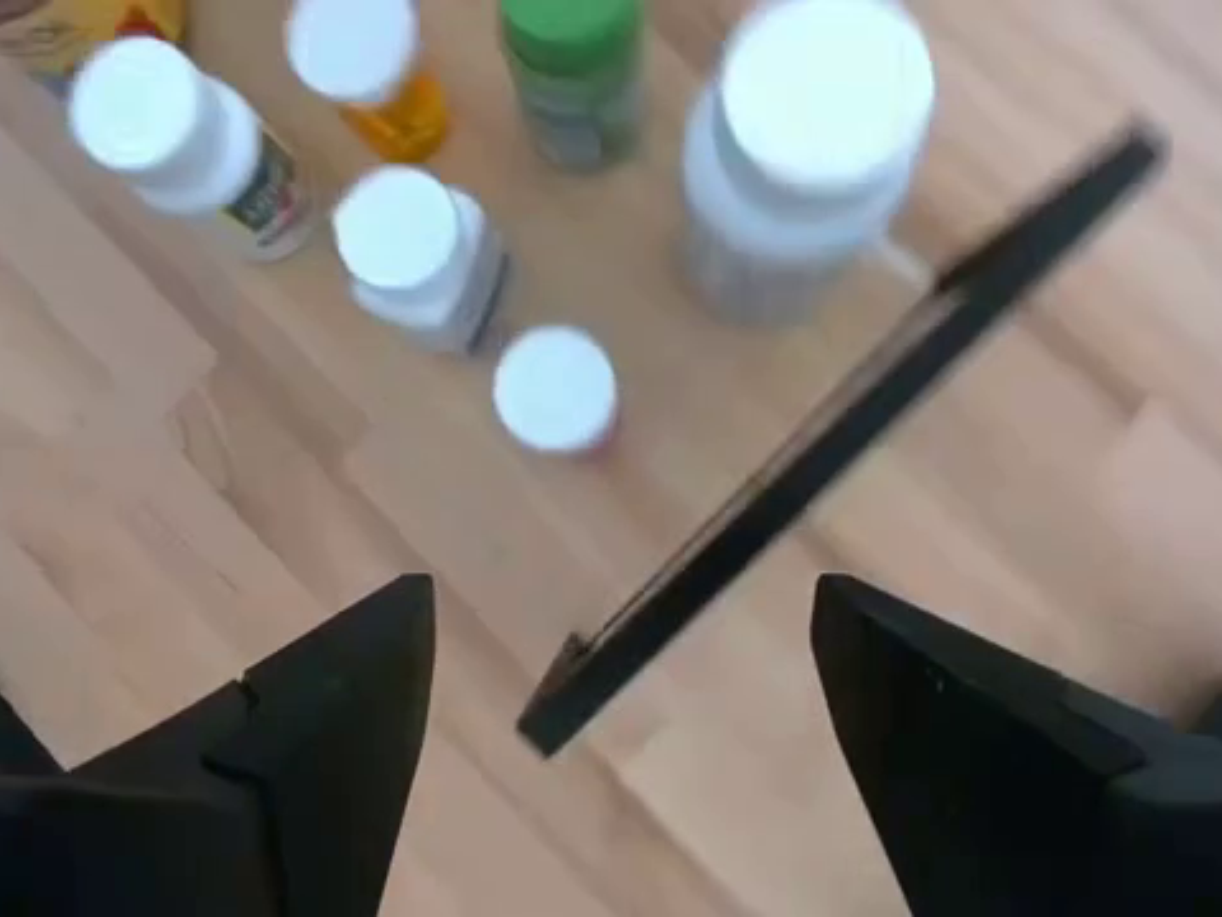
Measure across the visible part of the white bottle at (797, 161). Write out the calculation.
Actual span: about 6.0 cm
Edges: (683, 161), (915, 161)
Span in the image = 915 - 683 = 232 px
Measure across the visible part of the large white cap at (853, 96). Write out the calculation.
Actual span: about 5.0 cm
Edges: (721, 96), (933, 96)
Span in the image = 933 - 721 = 212 px
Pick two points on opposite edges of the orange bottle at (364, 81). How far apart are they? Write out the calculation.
Actual span: about 4.9 cm
Edges: (304, 81), (436, 81)
Span in the image = 436 - 304 = 132 px
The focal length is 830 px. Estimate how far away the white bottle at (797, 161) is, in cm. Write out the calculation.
Distance from the camera = focal length * actual span / span in the image = 830 * 6.0 / 232 = 21.5 cm
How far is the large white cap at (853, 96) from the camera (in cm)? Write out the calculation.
Distance from the camera = focal length * actual span / span in the image = 830 * 5.0 / 212 = 19.6 cm
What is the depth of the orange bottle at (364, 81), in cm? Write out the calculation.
Distance from the camera = focal length * actual span / span in the image = 830 * 4.9 / 132 = 30.8 cm
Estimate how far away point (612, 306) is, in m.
0.34
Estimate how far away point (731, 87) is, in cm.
19.9
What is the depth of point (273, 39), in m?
0.36
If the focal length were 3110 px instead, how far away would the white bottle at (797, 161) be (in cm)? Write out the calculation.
Distance from the camera = focal length * actual span / span in the image = 3110 * 6.0 / 232 = 80.4 cm
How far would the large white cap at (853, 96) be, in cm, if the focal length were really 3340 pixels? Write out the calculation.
Distance from the camera = focal length * actual span / span in the image = 3340 * 5.0 / 212 = 78.8 cm
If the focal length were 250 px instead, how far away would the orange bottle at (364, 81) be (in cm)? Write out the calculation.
Distance from the camera = focal length * actual span / span in the image = 250 * 4.9 / 132 = 9.3 cm
